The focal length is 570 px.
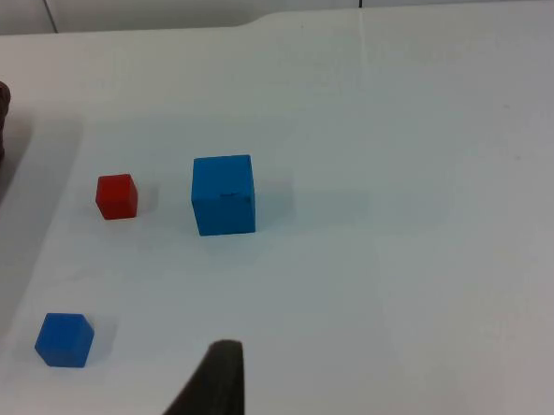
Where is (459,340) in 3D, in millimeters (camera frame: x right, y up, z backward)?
(134, -98, -421)

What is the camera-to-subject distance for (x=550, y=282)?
45.2 cm

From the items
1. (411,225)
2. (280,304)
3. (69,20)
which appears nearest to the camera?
(280,304)

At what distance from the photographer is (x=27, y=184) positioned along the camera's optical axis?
55.4cm

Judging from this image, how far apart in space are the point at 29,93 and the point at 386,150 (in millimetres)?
405

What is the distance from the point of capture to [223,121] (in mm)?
604

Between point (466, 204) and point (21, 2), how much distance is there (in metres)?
0.594

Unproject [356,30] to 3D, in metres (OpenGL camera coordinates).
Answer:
(0.096, 0.215, -0.705)

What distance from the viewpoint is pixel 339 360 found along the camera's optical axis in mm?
415

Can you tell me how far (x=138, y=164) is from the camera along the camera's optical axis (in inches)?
22.28

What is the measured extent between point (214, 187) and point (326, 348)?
0.157 metres

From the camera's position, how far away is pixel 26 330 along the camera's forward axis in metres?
0.445

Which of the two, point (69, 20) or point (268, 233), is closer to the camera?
point (268, 233)

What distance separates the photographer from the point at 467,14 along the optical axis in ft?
2.343

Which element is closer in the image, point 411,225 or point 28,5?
point 411,225

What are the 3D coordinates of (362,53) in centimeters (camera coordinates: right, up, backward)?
(9.9, 17.8, -67.2)

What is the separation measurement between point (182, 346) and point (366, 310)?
0.471 feet

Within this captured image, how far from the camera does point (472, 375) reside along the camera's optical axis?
0.403 metres

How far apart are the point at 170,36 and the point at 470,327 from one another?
500 mm

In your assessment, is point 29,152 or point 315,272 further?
point 29,152

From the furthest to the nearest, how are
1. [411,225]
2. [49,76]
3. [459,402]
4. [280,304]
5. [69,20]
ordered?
[69,20], [49,76], [411,225], [280,304], [459,402]

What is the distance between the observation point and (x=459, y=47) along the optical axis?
67.0 centimetres

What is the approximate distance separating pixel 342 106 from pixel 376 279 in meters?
0.224
